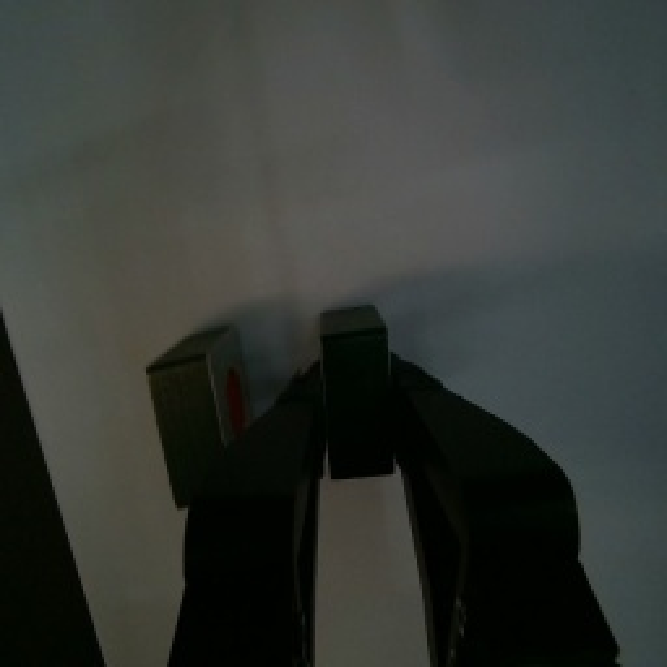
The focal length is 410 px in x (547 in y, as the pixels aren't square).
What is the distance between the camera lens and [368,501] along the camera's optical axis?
0.171 m

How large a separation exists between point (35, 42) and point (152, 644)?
18.4 cm

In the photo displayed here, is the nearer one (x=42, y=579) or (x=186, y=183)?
(x=186, y=183)

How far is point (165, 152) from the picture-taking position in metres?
0.146

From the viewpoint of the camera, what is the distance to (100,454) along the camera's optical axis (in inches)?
6.46

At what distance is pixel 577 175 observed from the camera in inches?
6.00

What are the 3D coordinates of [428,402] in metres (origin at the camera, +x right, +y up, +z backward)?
(0.024, -0.013, -0.105)

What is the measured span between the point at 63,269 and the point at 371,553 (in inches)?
5.89

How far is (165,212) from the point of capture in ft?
0.491

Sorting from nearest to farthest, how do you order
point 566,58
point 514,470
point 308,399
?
point 514,470, point 308,399, point 566,58

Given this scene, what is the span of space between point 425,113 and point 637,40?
78 mm

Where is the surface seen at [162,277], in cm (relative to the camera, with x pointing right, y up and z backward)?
(-6.6, 1.6, -15.3)

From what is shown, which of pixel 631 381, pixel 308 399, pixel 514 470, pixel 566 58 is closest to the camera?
pixel 514 470

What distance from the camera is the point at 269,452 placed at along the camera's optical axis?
8.9cm

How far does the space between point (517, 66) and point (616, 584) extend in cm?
17.2

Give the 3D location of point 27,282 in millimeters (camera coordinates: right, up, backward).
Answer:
(-117, 15, -153)

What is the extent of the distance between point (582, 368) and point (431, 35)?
114 mm

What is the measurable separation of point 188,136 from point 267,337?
0.202 ft

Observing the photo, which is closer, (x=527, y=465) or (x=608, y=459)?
(x=527, y=465)

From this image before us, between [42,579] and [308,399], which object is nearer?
[308,399]

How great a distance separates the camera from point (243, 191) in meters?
0.149

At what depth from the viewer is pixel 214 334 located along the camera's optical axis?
14.5cm

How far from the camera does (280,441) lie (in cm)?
9.3
